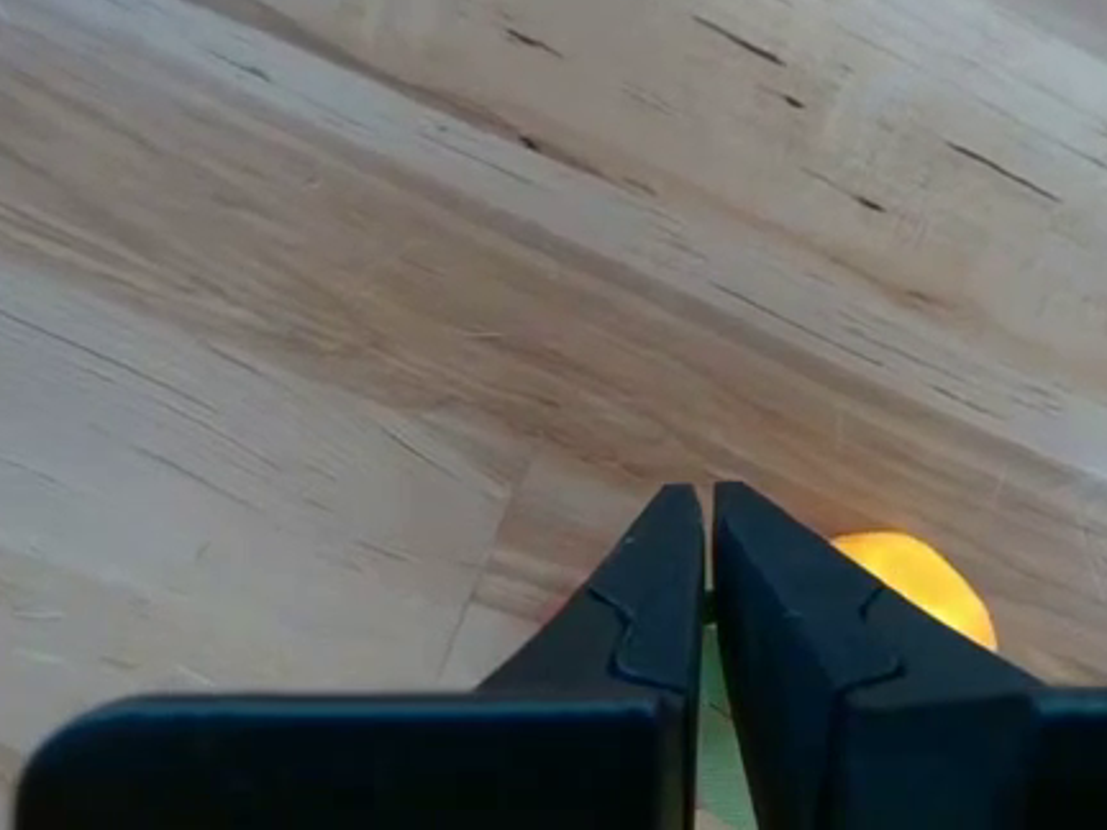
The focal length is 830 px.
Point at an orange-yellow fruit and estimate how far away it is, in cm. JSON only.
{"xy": [895, 557], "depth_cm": 13.2}
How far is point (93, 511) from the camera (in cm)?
12.6
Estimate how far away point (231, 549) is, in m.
0.13
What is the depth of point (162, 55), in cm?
11.3
